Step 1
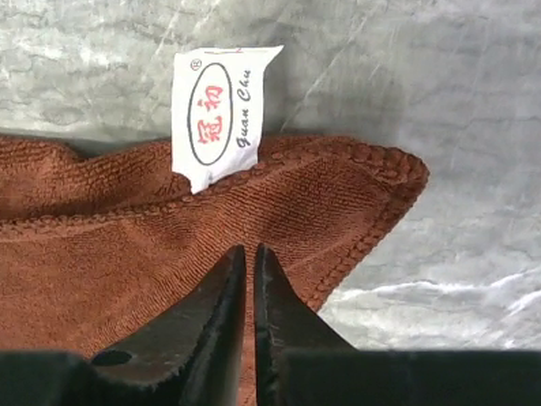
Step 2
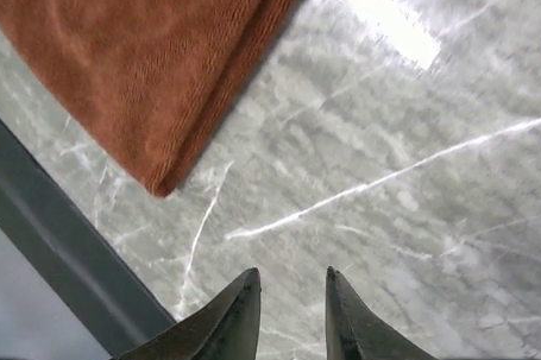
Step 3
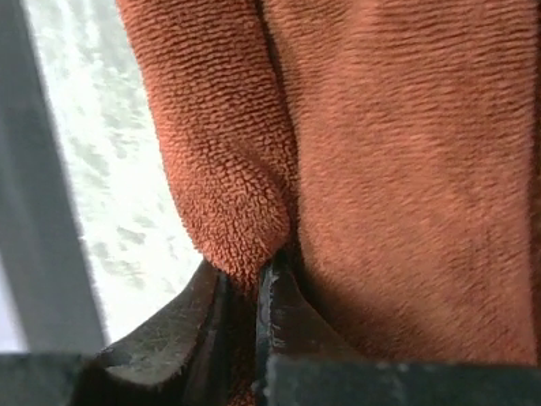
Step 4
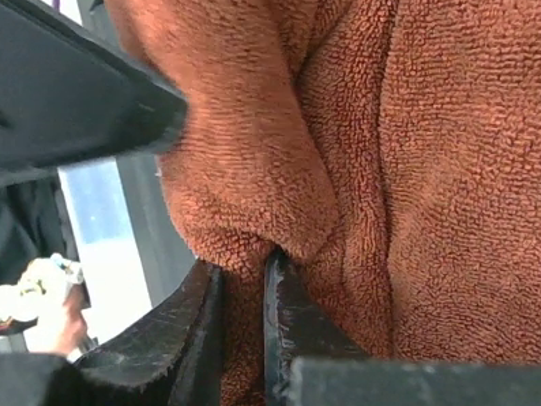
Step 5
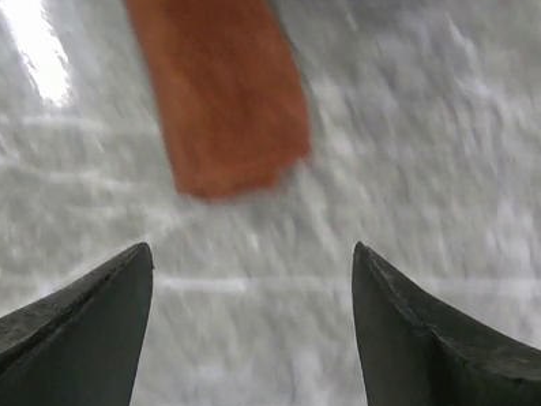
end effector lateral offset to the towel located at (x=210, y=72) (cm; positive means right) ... -1.9
